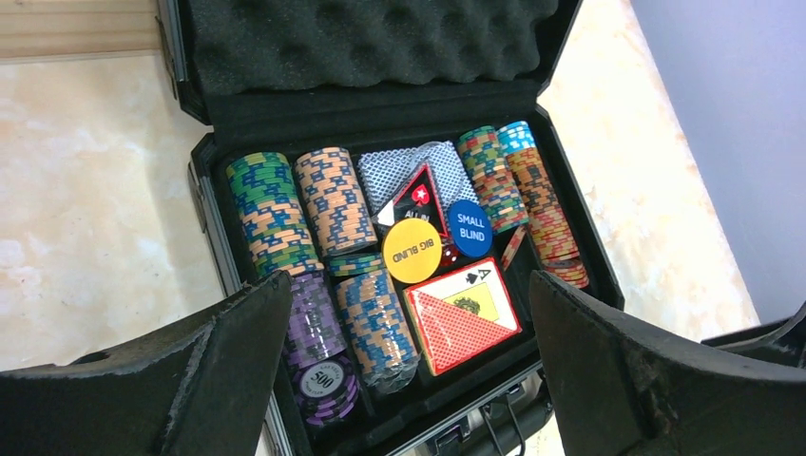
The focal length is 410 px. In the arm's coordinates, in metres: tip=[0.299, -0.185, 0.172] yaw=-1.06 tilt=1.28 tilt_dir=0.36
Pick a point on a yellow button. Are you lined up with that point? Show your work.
Yellow button: at (412, 244)
Spot straight below the gripper: (323, 323)
Gap right in the picture ≈ 0.064 m
Gap up in the picture ≈ 0.063 m
Picture right, in the arm's axes = (cos(yaw), sin(yaw)) = (cos(-1.06), sin(-1.06)) = (0.489, -0.872)
Picture up, in the arm's axes = (-sin(yaw), cos(yaw)) = (0.872, 0.489)
Move = gap right × picture right + gap up × picture up = 0.064 × (0.489, -0.872) + 0.063 × (0.872, 0.489) = (0.086, -0.025) m
New position = tip + move = (0.299, -0.185) + (0.086, -0.025) = (0.385, -0.210) m
Length of the move = √(0.086² + (-0.025)²) = 0.090 m
Lined up (within 0.02 m)? 0.090 ≥ 0.02, so no
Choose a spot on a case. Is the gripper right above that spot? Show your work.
Case: at (454, 76)
Spot straight below the gripper: (323, 323)
Gap right in the picture ≈ 0.088 m
Gap up in the picture ≈ 0.204 m
Picture right, in the arm's axes = (cos(yaw), sin(yaw)) = (cos(-1.06), sin(-1.06)) = (0.489, -0.872)
Picture up, in the arm's axes = (-sin(yaw), cos(yaw)) = (0.872, 0.489)
Move = gap right × picture right + gap up × picture up = 0.088 × (0.489, -0.872) + 0.204 × (0.872, 0.489) = (0.221, 0.023) m
New position = tip + move = (0.299, -0.185) + (0.221, 0.023) = (0.520, -0.162) m
Length of the move = √(0.221² + 0.023²) = 0.222 m
Lined up (within 0.02 m)? 0.222 ≥ 0.02, so no
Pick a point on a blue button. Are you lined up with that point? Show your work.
Blue button: at (469, 222)
Spot straight below the gripper: (323, 323)
Gap right in the picture ≈ 0.118 m
Gap up in the picture ≈ 0.091 m
Picture right, in the arm's axes = (cos(yaw), sin(yaw)) = (cos(-1.06), sin(-1.06)) = (0.489, -0.872)
Picture up, in the arm's axes = (-sin(yaw), cos(yaw)) = (0.872, 0.489)
Move = gap right × picture right + gap up × picture up = 0.118 × (0.489, -0.872) + 0.091 × (0.872, 0.489) = (0.137, -0.058) m
New position = tip + move = (0.299, -0.185) + (0.137, -0.058) = (0.436, -0.243) m
Length of the move = √(0.137² + (-0.058)²) = 0.149 m
Lined up (within 0.02 m)? 0.149 ≥ 0.02, so no
